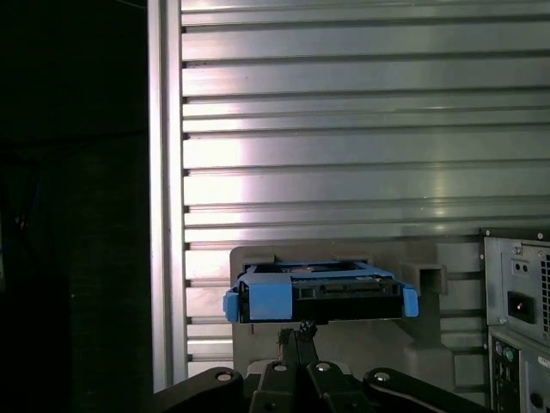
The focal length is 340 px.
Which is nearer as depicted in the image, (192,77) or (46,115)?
(192,77)

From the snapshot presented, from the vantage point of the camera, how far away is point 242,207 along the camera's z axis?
0.368m

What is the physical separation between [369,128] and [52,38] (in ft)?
4.475

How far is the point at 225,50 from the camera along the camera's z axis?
372 millimetres

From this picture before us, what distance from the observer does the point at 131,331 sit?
3.875 feet

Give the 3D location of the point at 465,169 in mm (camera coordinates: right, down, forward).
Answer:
(205, -45, 364)

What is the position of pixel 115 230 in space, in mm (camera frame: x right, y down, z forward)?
(-564, 70, 1194)

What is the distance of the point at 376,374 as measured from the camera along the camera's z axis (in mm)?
111

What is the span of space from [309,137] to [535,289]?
255 millimetres

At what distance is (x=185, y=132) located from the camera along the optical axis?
1.219ft

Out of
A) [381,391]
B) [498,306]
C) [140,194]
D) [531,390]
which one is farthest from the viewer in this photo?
[140,194]

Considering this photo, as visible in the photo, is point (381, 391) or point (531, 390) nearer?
point (381, 391)

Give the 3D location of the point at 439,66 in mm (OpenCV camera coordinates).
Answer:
(179, -156, 366)

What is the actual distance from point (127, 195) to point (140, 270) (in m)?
0.267

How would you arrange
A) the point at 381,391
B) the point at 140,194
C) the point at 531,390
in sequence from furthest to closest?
the point at 140,194, the point at 531,390, the point at 381,391

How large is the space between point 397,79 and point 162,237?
306 millimetres

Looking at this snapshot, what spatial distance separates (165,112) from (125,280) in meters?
0.978

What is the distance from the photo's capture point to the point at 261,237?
36.6 cm

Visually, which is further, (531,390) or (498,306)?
(498,306)

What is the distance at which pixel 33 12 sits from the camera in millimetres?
1229

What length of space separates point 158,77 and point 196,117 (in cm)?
6.0

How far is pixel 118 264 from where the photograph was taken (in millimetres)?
1190

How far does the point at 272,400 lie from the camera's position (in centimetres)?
9.1
